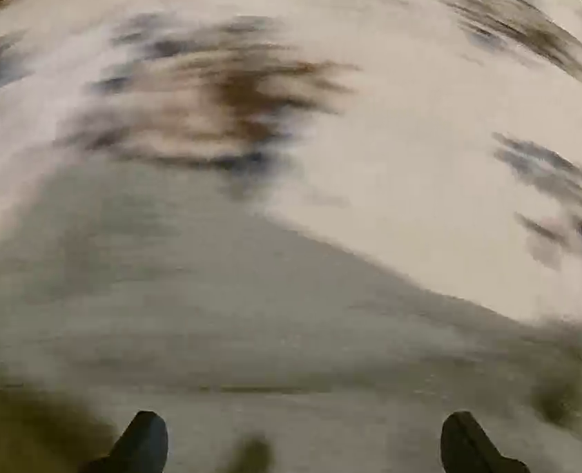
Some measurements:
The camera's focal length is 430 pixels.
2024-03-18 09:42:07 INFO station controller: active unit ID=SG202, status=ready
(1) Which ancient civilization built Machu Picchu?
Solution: Machu Picchu was built by the Inca in the fifteenth century.
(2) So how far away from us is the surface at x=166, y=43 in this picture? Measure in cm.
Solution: Approximately 29.7 cm.
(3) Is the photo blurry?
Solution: Yes, it is
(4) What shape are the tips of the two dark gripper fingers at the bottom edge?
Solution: Rounded
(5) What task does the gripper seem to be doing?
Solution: Possibly handling cloth or bedding
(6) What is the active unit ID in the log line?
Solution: SG202
